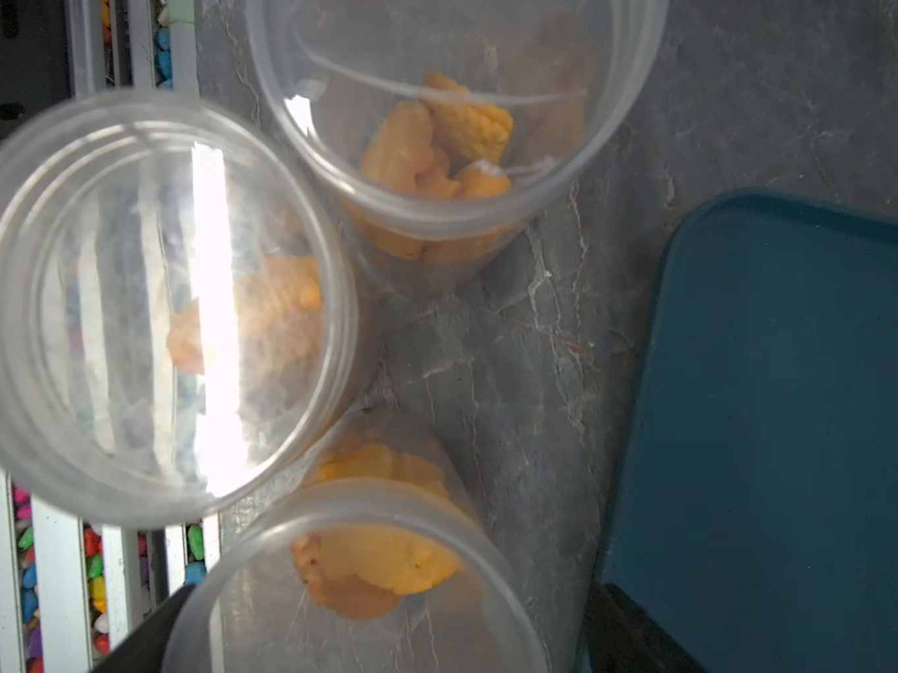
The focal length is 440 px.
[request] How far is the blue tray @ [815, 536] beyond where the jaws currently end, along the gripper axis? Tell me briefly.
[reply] About 7.9 centimeters.
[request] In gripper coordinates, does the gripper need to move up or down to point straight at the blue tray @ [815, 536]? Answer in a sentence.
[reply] The gripper should go down.
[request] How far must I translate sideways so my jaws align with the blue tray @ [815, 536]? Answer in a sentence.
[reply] That's 18.1 centimeters to the right.
